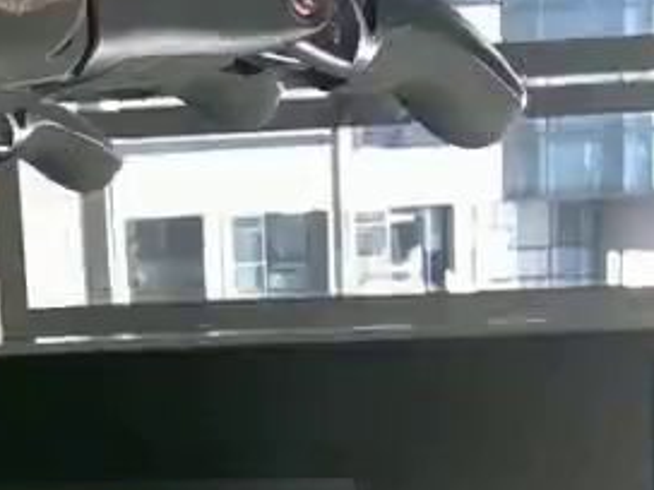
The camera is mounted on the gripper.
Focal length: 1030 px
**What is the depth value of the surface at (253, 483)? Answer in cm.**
34.2

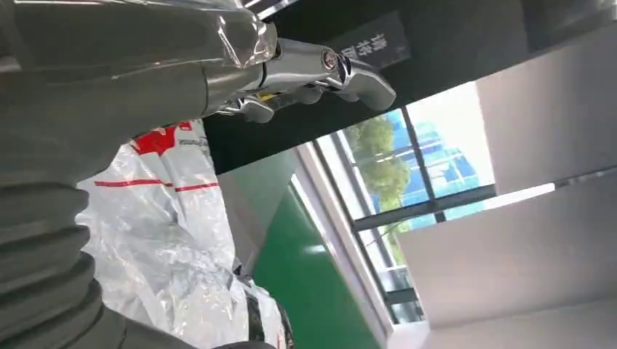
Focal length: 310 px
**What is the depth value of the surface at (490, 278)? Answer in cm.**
205.8

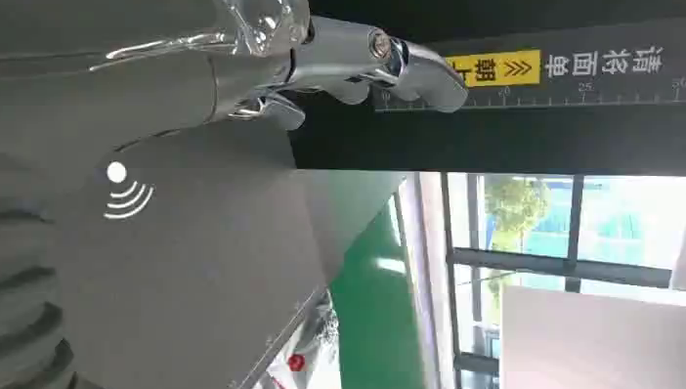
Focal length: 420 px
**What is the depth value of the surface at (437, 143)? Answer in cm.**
30.3

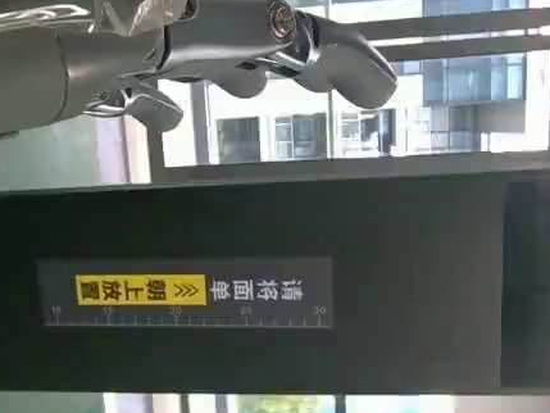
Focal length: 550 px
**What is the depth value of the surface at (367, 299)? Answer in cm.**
32.9

